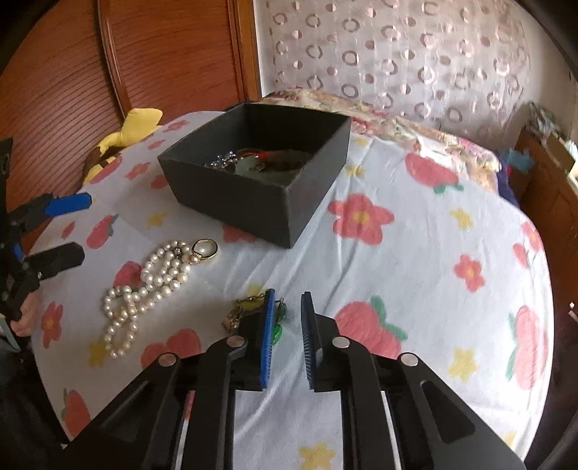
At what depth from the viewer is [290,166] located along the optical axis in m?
0.198

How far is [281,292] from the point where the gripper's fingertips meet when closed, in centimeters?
1.4

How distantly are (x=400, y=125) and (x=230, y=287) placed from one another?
1162 millimetres

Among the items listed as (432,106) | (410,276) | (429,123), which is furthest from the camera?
(429,123)

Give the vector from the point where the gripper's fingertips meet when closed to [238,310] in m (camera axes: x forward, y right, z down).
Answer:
(0.003, -0.032, 0.005)

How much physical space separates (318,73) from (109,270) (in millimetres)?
2104

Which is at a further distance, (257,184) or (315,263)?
(315,263)

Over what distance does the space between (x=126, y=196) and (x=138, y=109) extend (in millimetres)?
479

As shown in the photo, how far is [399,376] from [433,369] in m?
0.071

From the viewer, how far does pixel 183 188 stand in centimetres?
16.9

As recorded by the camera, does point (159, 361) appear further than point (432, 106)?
No

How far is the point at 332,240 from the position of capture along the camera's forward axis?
0.537 feet

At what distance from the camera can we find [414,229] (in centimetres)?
16.6

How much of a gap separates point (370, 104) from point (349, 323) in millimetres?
2014

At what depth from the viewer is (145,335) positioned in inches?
4.79

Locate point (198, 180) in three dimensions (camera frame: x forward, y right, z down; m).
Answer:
(0.148, -0.065, -0.046)

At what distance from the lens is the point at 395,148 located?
24.7cm

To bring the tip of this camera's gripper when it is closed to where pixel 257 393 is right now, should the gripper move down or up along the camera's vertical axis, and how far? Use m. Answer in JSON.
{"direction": "down", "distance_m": 0.046}

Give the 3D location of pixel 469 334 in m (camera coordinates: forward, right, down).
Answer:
(0.107, 0.127, 0.064)

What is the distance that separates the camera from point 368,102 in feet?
5.066

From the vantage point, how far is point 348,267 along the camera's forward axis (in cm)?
14.9

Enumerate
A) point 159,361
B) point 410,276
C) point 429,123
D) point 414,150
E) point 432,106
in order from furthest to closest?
point 429,123 > point 432,106 > point 414,150 > point 410,276 > point 159,361

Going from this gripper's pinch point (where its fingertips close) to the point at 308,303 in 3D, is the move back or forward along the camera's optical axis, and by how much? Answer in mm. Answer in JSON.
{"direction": "back", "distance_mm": 23}

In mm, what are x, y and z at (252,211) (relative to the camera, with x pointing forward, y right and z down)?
(144, -23, -21)

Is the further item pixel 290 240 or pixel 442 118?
pixel 442 118

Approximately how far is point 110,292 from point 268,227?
5.62 inches

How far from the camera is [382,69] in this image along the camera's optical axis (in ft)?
4.108
